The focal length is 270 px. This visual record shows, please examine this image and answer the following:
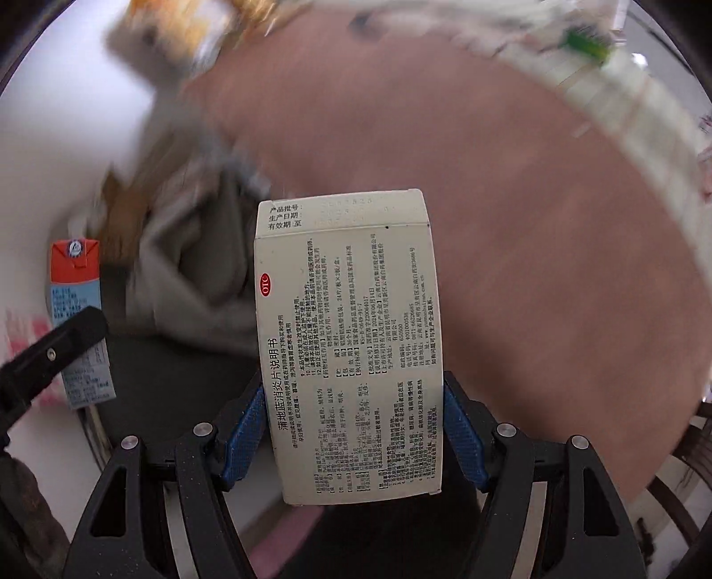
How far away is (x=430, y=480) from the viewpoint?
9.6 cm

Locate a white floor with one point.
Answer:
(67, 134)

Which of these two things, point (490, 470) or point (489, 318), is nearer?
point (490, 470)

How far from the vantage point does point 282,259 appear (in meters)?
0.10

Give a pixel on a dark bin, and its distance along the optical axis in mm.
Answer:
[169, 365], 565 mm

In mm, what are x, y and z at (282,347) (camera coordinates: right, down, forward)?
(-25, 16, 96)

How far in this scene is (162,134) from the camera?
54.5 cm

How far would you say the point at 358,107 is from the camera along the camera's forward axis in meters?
0.22

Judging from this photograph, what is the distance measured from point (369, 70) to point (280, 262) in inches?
11.21

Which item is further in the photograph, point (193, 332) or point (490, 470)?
point (193, 332)

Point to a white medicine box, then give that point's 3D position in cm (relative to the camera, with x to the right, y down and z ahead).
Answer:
(352, 339), at (0.0, 1.3, 9.5)

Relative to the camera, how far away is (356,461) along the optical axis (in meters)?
0.09

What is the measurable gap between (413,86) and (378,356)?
274 millimetres

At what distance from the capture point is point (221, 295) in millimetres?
593

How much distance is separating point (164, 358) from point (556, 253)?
76.4 centimetres

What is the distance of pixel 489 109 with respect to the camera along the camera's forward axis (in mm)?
192

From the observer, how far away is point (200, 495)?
4.6 cm

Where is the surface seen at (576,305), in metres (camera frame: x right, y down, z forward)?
(0.174, 0.002, 0.161)

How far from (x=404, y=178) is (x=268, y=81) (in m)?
0.26

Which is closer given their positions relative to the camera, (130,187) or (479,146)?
(479,146)
